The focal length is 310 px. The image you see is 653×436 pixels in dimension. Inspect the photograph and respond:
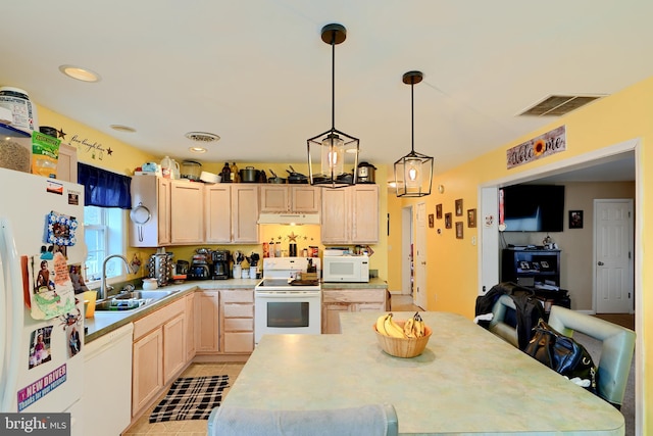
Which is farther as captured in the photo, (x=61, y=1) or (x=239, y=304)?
(x=239, y=304)

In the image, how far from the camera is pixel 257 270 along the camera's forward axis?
400cm

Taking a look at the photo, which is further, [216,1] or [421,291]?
[421,291]

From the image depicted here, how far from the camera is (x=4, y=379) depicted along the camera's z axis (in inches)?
45.1

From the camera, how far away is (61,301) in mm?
1404

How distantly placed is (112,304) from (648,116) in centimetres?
406

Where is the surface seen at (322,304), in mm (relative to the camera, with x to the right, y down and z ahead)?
(-41, 1002, 3572)

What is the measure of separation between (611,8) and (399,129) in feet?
5.16

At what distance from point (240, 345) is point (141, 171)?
2.22 metres

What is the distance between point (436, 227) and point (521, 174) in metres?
2.24

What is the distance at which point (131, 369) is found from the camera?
2.28 metres

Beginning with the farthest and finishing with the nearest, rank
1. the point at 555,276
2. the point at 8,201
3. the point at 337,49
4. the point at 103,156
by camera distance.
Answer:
the point at 555,276 > the point at 103,156 > the point at 337,49 > the point at 8,201

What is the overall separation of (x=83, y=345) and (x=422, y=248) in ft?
17.3

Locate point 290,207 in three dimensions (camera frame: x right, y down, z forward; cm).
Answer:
(-45, -13, 388)

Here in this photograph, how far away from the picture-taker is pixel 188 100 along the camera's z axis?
2164mm

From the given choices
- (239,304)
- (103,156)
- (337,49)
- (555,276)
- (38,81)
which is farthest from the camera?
(555,276)

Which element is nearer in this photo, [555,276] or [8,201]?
[8,201]

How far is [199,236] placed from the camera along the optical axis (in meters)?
3.78

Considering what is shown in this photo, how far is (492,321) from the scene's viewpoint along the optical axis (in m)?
2.04

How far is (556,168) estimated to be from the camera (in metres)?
2.62

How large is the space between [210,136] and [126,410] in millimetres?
2314

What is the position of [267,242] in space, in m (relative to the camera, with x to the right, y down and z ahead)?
(-0.78, 0.33, 4.14)

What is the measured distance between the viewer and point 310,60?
165cm
